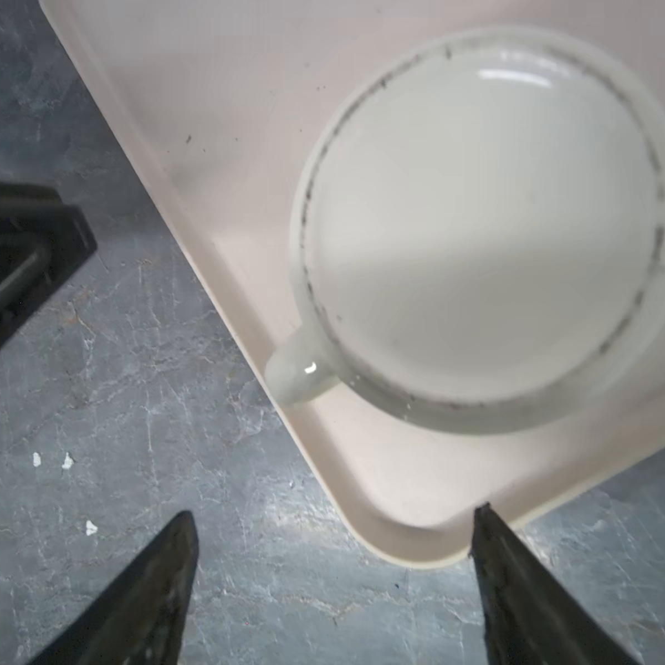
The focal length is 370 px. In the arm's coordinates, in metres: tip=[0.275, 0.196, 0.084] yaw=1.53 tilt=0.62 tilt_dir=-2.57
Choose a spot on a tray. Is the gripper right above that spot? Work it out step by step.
Tray: at (218, 84)
Where the gripper would land: (392, 455)
Offset right in the image: about -0.090 m
Offset up in the image: about 0.168 m
Image right, in the arm's axes = (cos(yaw), sin(yaw)) = (cos(1.53), sin(1.53)) = (0.041, 0.999)
Image up, in the arm's axes = (-sin(yaw), cos(yaw)) = (-0.999, 0.041)
Move = offset right * image right + offset up * image up = -0.090 * (0.041, 0.999) + 0.168 * (-0.999, 0.041) = (-0.172, -0.083) m
New position = tip + move = (0.275, 0.196) + (-0.172, -0.083) = (0.103, 0.113) m
Length of the move = sqrt((-0.172)^2 + (-0.083)^2) = 0.191 m
Lined up (within 0.02 m)? 0.191 >= 0.02, so no
